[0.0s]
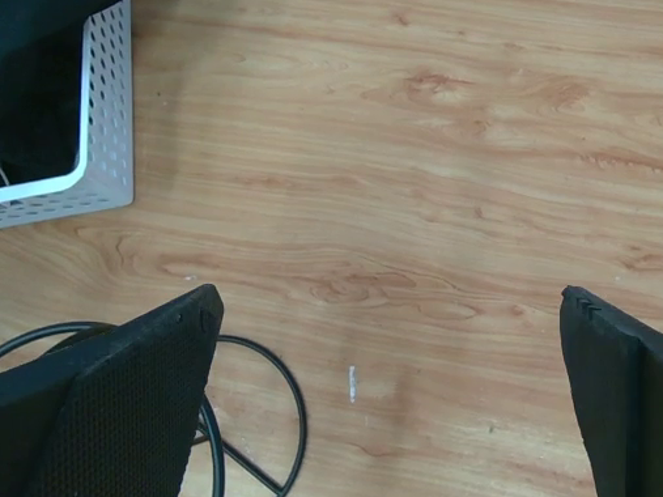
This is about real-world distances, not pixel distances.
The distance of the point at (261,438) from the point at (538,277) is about 241 mm.
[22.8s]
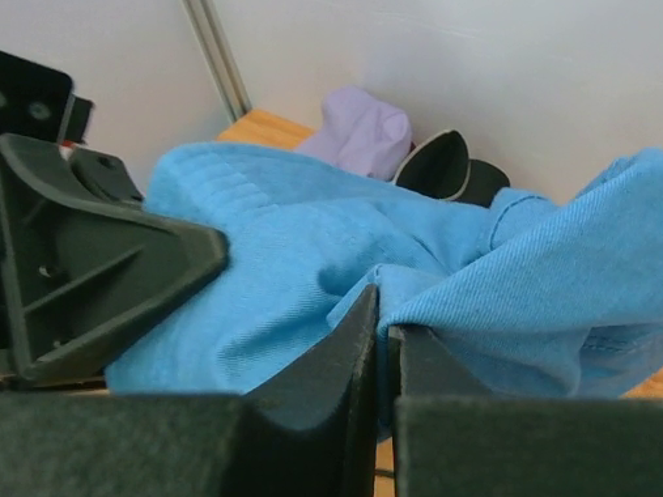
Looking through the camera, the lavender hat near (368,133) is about 649 mm away.
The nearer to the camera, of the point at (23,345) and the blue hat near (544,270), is the blue hat near (544,270).
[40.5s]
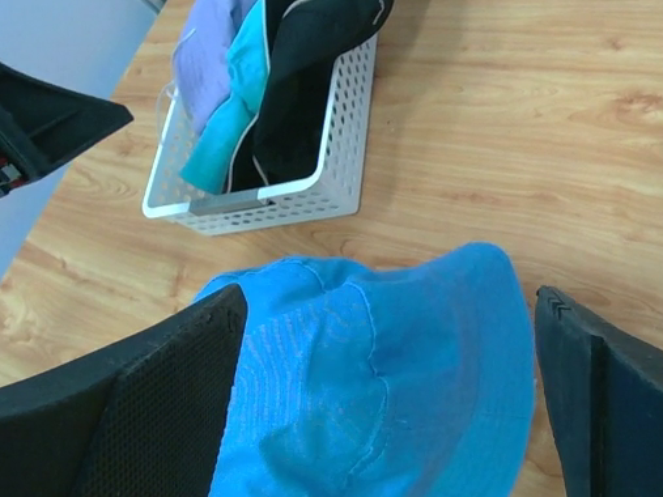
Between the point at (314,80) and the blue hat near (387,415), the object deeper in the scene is the point at (314,80).
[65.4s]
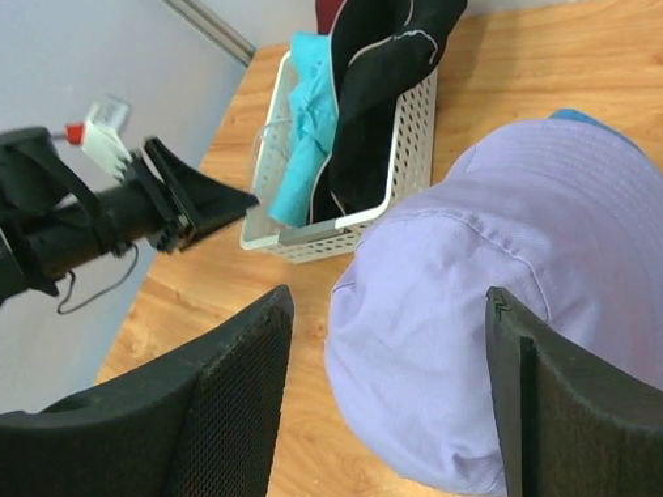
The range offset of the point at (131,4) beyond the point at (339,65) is 334 mm.
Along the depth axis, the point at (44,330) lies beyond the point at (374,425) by 602 mm.
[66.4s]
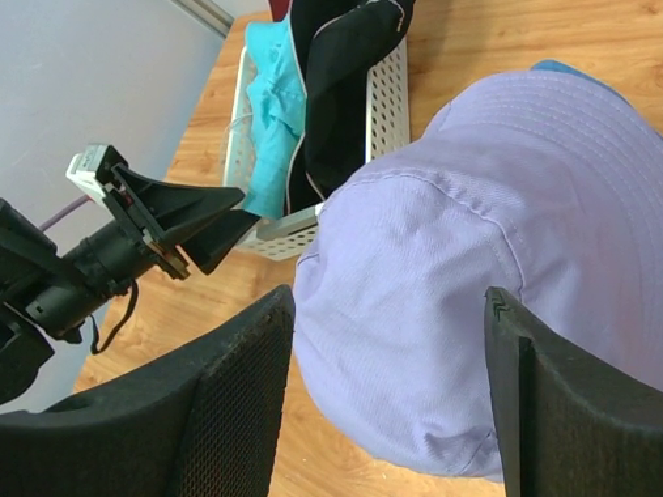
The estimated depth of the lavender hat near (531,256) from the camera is 212 mm.
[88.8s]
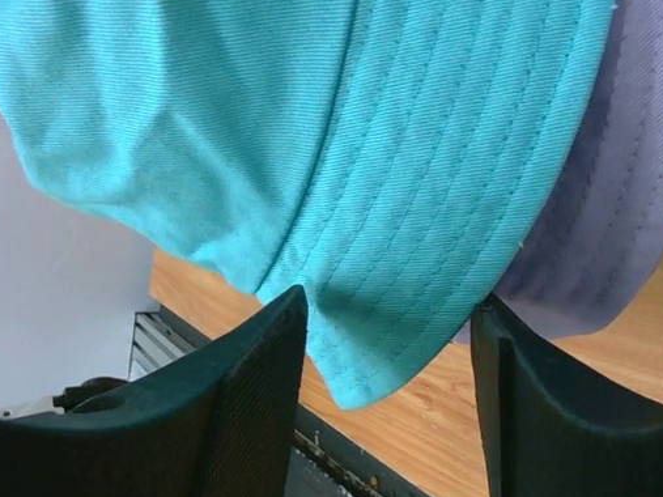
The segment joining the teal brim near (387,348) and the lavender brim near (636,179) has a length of 75 mm.
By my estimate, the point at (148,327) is 858 mm from the camera.
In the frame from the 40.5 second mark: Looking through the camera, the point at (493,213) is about 470 mm away.
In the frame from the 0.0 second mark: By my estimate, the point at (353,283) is 447 mm from the camera.
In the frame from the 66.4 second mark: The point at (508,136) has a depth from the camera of 268 mm.
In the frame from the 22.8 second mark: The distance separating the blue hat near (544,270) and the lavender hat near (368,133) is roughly 547 mm.
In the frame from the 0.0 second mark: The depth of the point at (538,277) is 420 mm.
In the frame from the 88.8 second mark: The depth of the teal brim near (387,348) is 148 mm.
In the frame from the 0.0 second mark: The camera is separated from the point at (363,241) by 454 mm.
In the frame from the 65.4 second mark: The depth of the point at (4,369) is 857 mm.
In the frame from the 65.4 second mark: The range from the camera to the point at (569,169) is 297 mm.
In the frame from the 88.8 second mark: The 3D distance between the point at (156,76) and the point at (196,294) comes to 616 mm.
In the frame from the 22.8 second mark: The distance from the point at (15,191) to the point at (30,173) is 13 mm.
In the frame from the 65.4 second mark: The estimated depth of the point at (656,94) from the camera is 471 mm.
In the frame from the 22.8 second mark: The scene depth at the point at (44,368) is 198 mm.
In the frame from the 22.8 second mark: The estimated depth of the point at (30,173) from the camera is 223 mm.
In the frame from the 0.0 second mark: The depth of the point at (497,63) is 470 mm.
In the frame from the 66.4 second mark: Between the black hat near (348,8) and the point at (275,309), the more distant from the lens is the black hat near (348,8).
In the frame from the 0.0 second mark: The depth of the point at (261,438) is 432 mm.
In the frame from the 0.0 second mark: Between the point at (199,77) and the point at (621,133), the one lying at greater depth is the point at (199,77).
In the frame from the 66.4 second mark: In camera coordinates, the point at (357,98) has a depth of 548 mm.
